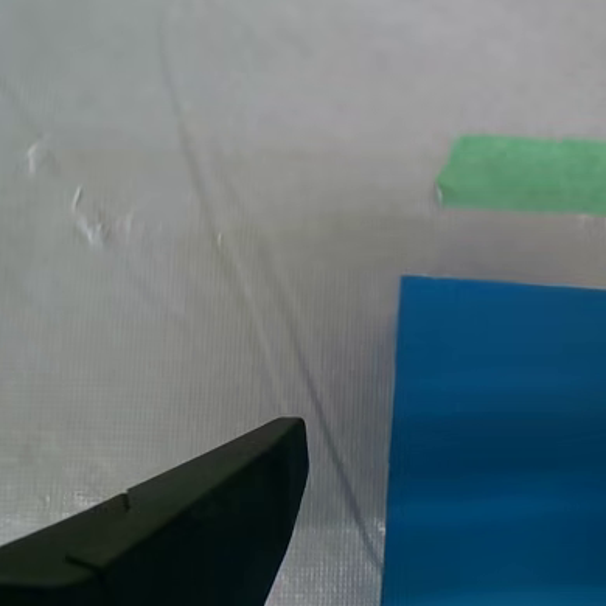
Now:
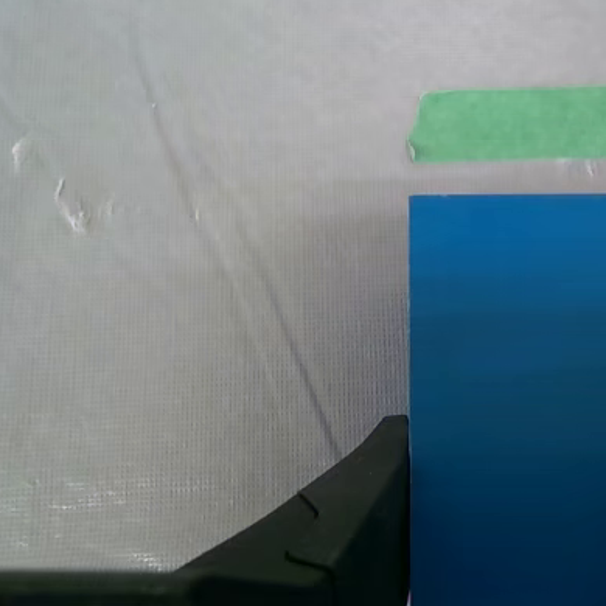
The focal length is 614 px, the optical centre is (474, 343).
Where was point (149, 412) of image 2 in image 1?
[163, 436]
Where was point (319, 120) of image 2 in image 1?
[348, 151]
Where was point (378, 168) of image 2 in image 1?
[404, 207]
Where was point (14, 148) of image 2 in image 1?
[30, 151]
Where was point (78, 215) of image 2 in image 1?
[95, 227]
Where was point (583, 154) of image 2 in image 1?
[605, 212]
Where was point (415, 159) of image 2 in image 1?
[442, 201]
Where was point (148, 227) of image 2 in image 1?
[168, 247]
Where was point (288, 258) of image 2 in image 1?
[309, 292]
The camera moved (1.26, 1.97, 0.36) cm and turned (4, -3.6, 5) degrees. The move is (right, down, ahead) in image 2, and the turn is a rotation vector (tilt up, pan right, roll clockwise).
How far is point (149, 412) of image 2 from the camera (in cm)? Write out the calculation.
Match in image 1: (163, 436)
Lens distortion: small
Corrected for the turn = (163, 436) rotated by (-4, 3.6, -5) degrees = (217, 502)
Parallax in y = 502 - 412 = 90 px
Pixels from centre = 502 - 343 = 159 px
Depth = (focal length * move down - pixels from centre * move ahead) / parallax = (614 * 1.97 - 159 * 0.36) / 90 = (1209.58 - 57.24) / 90 = 1152.34 / 90 = 12.8 cm
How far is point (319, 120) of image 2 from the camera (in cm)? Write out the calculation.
Match in image 1: (348, 151)
Lens distortion: small
Corrected for the turn = (348, 151) rotated by (-4, 3.6, -5) degrees = (376, 209)
Parallax in y = 209 - 120 = 89 px
Pixels from centre = 209 - 343 = -134 px
Depth = (focal length * move down - pixels from centre * move ahead) / parallax = (614 * 1.97 - (-134) * 0.36) / 89 = (1209.58 - (-48.24)) / 89 = 1257.82 / 89 = 14.1 cm
